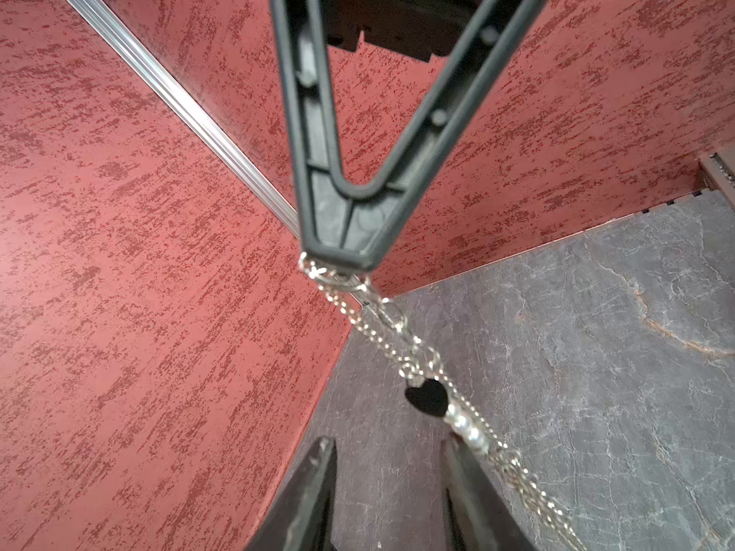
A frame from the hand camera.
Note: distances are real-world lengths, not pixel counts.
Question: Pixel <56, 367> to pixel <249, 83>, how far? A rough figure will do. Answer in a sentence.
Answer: The segment joining pixel <56, 367> and pixel <249, 83> has a length of 0.54m.

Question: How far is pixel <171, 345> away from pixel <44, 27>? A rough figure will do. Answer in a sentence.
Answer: The distance separating pixel <171, 345> and pixel <44, 27> is roughly 0.56m.

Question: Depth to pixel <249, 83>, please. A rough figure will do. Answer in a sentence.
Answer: From the viewpoint of this photo, pixel <249, 83> is 0.62m away.

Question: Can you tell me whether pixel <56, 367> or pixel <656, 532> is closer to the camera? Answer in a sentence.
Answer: Comparing pixel <56, 367> with pixel <656, 532>, the nearer to the camera is pixel <656, 532>.

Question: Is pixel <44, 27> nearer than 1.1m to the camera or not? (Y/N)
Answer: Y

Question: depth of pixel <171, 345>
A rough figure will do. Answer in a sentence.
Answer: In this image, the depth of pixel <171, 345> is roughly 0.57m.

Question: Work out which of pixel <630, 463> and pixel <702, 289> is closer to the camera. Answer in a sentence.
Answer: From the camera's viewpoint, the closer of pixel <630, 463> and pixel <702, 289> is pixel <630, 463>.

